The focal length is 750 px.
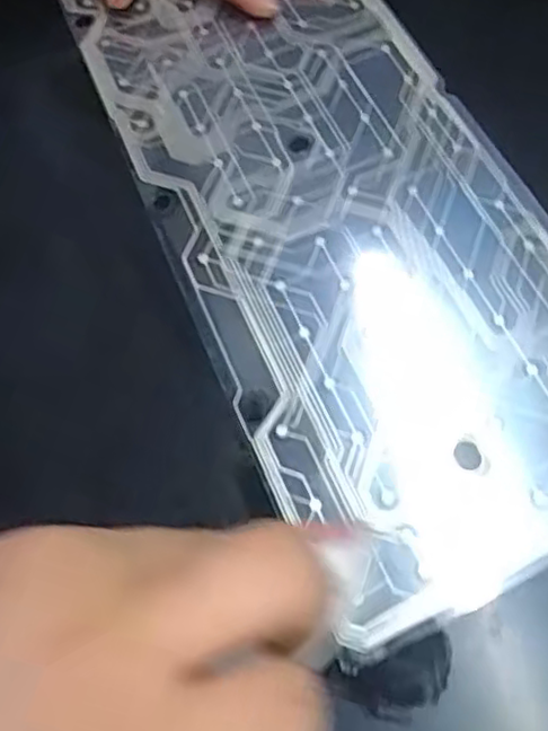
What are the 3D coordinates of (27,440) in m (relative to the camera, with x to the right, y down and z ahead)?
(-0.071, 0.020, 0.230)

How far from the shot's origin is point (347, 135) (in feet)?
0.878

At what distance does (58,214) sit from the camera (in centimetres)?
26.6

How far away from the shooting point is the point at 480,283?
0.238 m

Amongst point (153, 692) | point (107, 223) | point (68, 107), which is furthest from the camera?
point (68, 107)

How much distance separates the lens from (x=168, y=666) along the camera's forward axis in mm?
150

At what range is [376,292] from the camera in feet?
0.792

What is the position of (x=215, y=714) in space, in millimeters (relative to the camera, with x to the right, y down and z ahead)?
(-10, 64, 151)

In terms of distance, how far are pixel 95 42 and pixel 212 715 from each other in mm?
252

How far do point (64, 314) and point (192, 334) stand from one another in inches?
1.55

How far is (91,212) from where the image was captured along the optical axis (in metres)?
0.265

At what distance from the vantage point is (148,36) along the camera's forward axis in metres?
0.297

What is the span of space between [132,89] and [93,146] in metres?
0.030

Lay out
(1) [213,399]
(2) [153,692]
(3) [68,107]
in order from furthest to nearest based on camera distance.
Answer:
(3) [68,107] > (1) [213,399] > (2) [153,692]

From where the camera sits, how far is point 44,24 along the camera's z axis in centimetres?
30.8

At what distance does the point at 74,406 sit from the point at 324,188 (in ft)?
0.358

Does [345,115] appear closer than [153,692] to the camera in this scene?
No

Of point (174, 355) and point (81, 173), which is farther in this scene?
point (81, 173)

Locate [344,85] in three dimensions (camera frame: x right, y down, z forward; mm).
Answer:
(27, -109, 278)

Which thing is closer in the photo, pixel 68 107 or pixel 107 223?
pixel 107 223

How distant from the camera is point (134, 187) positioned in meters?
0.268

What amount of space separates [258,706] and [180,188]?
172 mm
